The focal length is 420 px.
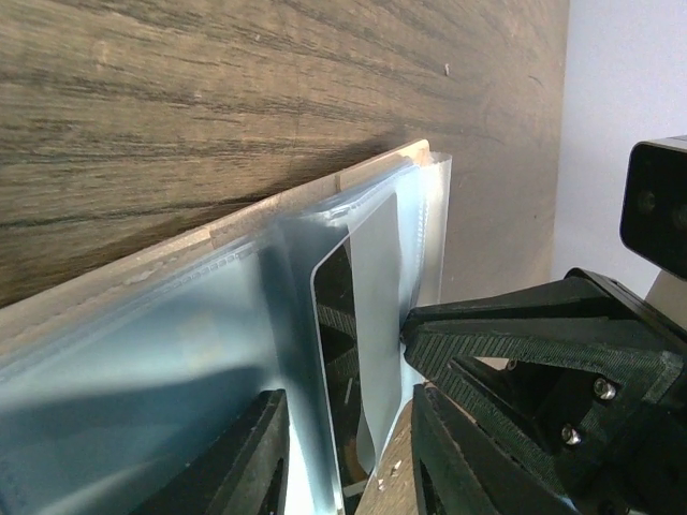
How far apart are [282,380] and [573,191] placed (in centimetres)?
61.2

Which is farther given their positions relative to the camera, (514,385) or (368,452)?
(514,385)

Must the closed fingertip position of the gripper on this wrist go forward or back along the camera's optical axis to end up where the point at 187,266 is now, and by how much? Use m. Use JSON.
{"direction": "back", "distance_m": 0.017}

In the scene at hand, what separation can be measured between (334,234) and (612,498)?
0.419ft

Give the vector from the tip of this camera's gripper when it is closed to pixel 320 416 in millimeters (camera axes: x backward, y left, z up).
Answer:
(-16, 8, -6)

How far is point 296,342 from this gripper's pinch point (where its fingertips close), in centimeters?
2.1

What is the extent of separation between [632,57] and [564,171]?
157 millimetres

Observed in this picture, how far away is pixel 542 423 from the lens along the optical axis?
0.152m

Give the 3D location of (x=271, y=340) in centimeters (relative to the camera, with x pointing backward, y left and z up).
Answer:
(-9.5, 1.7, -1.8)

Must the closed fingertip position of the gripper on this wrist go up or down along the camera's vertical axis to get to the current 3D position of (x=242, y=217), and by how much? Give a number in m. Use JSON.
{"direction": "up", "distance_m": 0.044}

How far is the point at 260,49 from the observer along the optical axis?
0.310 ft

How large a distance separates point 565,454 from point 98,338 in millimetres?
147

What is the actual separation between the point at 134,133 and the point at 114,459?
0.055m

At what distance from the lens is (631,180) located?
6.17 inches

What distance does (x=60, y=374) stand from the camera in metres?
0.061

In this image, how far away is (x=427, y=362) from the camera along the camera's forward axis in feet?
0.481

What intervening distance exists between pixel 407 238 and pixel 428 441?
0.070 meters

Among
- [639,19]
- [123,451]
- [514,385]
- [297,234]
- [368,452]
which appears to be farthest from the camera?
[639,19]

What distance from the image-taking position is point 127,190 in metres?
0.072

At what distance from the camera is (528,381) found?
0.553ft

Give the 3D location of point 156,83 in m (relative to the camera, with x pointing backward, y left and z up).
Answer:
(-0.074, 0.034, 0.032)

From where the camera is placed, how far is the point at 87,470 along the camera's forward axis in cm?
6.5

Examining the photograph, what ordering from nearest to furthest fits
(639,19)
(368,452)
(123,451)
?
(123,451)
(368,452)
(639,19)

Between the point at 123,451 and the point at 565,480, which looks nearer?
the point at 123,451

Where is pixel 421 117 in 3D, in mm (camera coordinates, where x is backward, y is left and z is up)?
(-172, -30, 59)

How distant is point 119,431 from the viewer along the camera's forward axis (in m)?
0.069

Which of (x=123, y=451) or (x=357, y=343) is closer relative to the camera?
(x=123, y=451)
